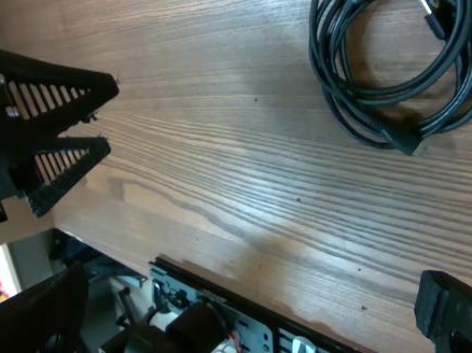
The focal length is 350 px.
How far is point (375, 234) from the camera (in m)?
0.320
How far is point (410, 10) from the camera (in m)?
0.251
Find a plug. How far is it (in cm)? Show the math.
Pixel: (439, 17)
Edges: (427, 22), (451, 6)
Span in the image = √((451 − 427)² + (22 − 6)²) = 29 px
Real span ≈ 1.8 cm
Depth = focal length × real span ÷ span in the image = 350 × 1.8 ÷ 29 = 21.7 cm
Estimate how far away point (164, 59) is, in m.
0.423
